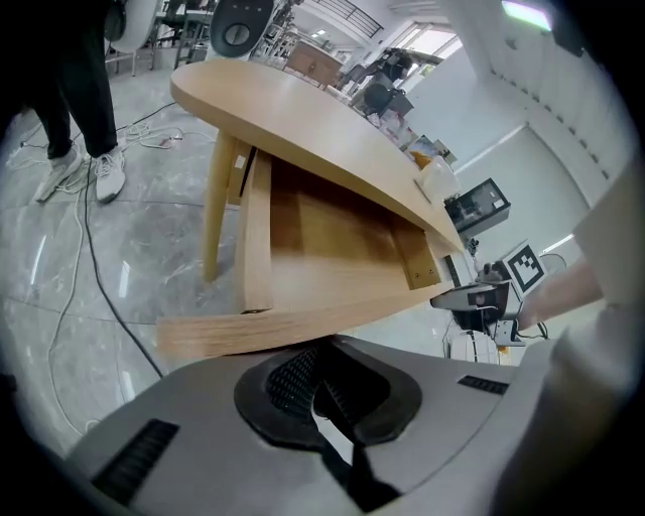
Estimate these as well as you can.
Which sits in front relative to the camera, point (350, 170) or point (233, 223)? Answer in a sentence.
Of the two, point (350, 170) and point (233, 223), the one nearest the camera is point (350, 170).

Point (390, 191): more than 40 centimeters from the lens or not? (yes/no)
No

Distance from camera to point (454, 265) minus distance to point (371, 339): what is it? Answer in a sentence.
The depth gap between point (371, 339) and the farther point (454, 265) is 143.5 centimeters.

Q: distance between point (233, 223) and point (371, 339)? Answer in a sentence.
The vector from point (233, 223) to point (371, 339) has a length of 81.7 centimeters.

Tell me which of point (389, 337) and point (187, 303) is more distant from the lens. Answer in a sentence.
Between point (389, 337) and point (187, 303), the greater distance from the camera belongs to point (389, 337).

